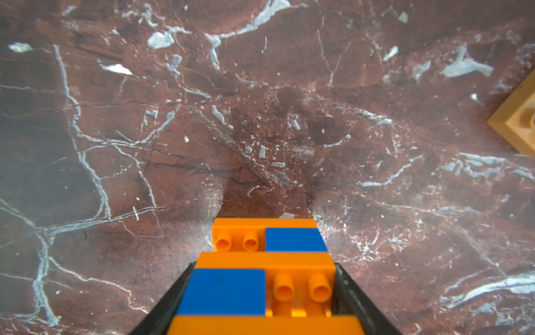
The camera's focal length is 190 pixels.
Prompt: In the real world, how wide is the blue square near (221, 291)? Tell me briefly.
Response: The width across the blue square near (221, 291) works out to 0.017 m.

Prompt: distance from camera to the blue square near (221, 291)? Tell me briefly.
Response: The camera sees the blue square near (221, 291) at a depth of 0.075 m.

